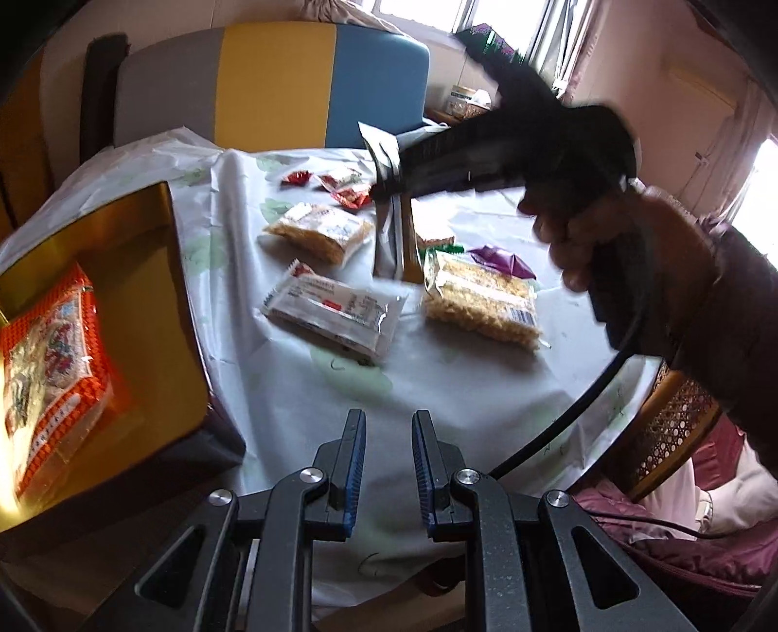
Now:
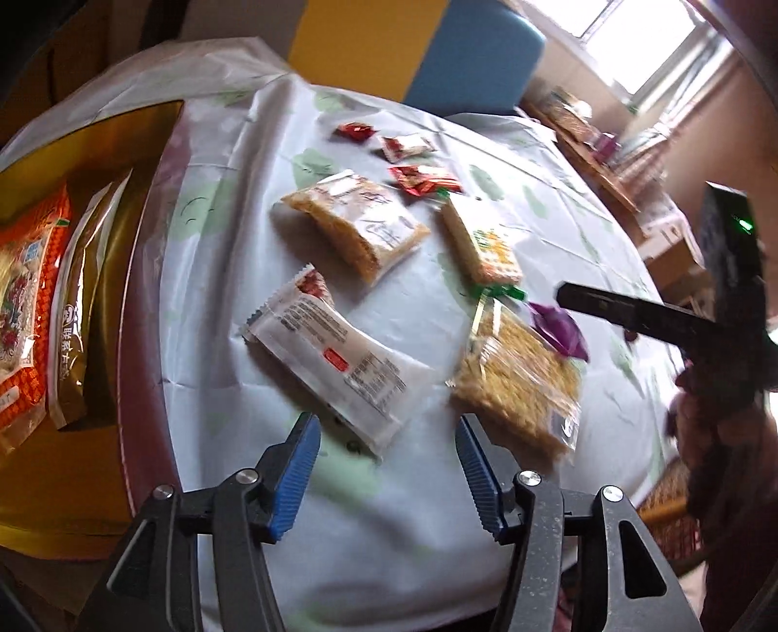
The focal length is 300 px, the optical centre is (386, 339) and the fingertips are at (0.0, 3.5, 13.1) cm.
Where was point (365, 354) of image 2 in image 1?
[351, 296]
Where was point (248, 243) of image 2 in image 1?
[247, 263]
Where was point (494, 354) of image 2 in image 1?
[446, 280]
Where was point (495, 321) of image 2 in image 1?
[439, 262]
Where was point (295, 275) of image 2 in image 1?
[288, 268]
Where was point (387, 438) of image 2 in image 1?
[384, 348]
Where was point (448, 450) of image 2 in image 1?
[435, 353]
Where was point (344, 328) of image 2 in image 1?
[331, 285]
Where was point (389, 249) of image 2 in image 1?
[347, 238]
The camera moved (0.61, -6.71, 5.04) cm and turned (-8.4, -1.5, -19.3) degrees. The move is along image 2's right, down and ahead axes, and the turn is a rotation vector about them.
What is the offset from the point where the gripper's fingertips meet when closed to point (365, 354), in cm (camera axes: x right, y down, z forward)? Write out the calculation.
In image 1: (351, 296)
Lens distortion: small
Without the rotation = (351, 296) rotated by (8.4, 1.5, 19.3) degrees = (382, 243)
Parallax in y = 243 - 354 = -111 px
Pixels from centre = 243 - 339 = -96 px
Depth = (focal length * move down - pixels from centre * move ahead) / parallax = (300 * (-6.71) - (-96) * 5.04) / (-111) = (-2013 - (-483.84)) / (-111) = -1529.16 / (-111) = 13.8 cm
Right of the camera = (x - centre x) * depth / focal length = (365 - 386) * 13.8 / 300 = -1.0 cm
Down from the camera = (y - centre y) * depth / focal length = (354 - 339) * 13.8 / 300 = 0.7 cm
Offset = (right, down, depth) - fingertips = (-1.0, 0.7, 13.8) - (0.0, 3.5, 13.1) = (-1.0, -2.8, 0.7) cm
Between the fingers? no
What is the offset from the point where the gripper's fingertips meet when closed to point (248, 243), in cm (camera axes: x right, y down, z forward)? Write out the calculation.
In image 1: (247, 263)
Lens distortion: too large to triangulate
Estimated depth: about 14.9 cm
Right of the camera: about -7.8 cm
Down from the camera: about -5.4 cm
Offset = (right, down, depth) - fingertips = (-7.8, -5.4, 14.9) - (0.0, 3.5, 13.1) = (-7.8, -8.9, 1.8) cm
Between the fingers? no
